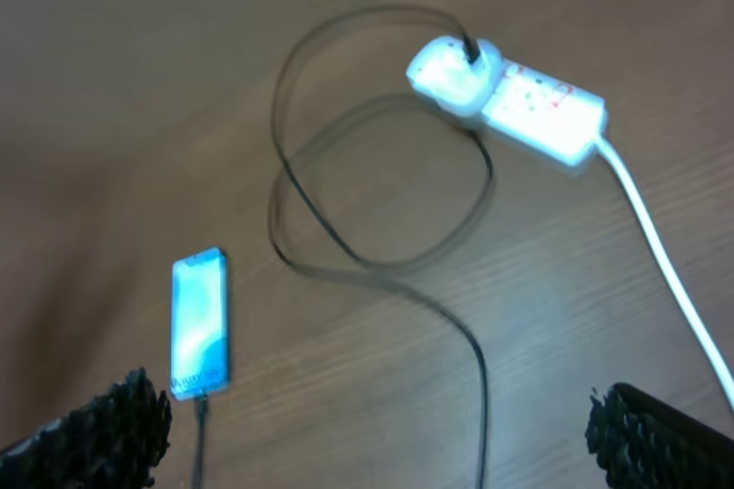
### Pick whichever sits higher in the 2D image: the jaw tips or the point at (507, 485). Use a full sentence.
The jaw tips are higher in the 2D image.

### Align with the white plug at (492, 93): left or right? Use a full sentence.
In the photo, the white plug at (492, 93) is found to the right of the gripper.

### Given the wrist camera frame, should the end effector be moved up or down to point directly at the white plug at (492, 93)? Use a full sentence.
From the wrist cam's viewpoint, getting the tool on the white plug at (492, 93) means going up.

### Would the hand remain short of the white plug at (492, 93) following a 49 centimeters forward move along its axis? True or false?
False.

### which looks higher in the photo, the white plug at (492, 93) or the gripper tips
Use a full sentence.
In the photo, the white plug at (492, 93) appears higher than the gripper tips.

